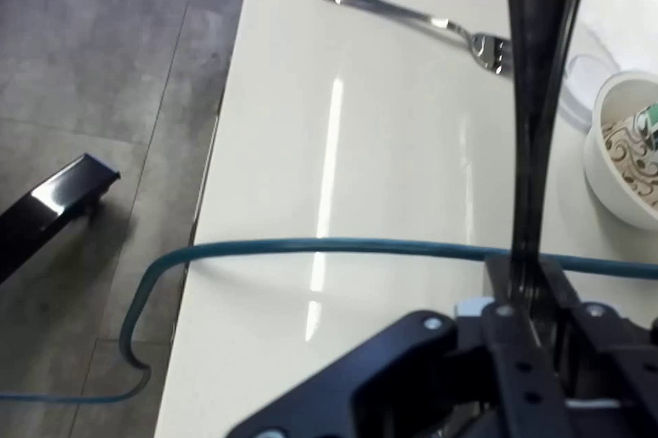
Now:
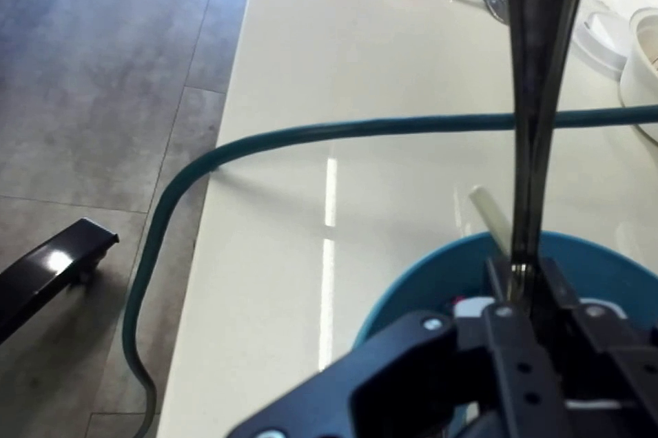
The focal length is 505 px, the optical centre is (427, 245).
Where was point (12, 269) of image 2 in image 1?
[17, 206]
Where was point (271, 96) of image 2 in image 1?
[246, 173]
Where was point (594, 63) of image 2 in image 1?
[568, 115]
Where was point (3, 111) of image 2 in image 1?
[3, 26]
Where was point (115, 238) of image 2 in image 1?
[117, 175]
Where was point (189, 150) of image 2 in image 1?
[191, 79]
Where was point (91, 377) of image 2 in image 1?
[96, 305]
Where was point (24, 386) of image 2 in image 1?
[35, 309]
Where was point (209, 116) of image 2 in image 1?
[213, 41]
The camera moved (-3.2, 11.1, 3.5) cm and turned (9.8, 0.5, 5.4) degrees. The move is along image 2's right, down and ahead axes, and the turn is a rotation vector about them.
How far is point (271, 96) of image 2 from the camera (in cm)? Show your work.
In image 1: (246, 173)
Lens distortion: small
Corrected for the turn = (246, 173) rotated by (-9.8, -0.5, -5.4) degrees = (240, 277)
Parallax in y = 277 − 96 = 181 px
Pixels from centre = 277 − 245 = 32 px
Depth = (focal length × move down − pixels from centre × move ahead) / parallax = (505 × 11.1 − 32 × 3.5) / 181 = (5605.5 − 112) / 181 = 5493.5 / 181 = 30.4 cm
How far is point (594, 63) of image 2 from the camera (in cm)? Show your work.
In image 1: (568, 115)
Lens distortion: small
Corrected for the turn = (568, 115) rotated by (-9.8, -0.5, -5.4) degrees = (551, 192)
Parallax in y = 192 − 63 = 129 px
Pixels from centre = 192 − 245 = -53 px
Depth = (focal length × move down − pixels from centre × move ahead) / parallax = (505 × 11.1 − (-53) × 3.5) / 129 = (5605.5 − (-185.5)) / 129 = 5791 / 129 = 44.9 cm
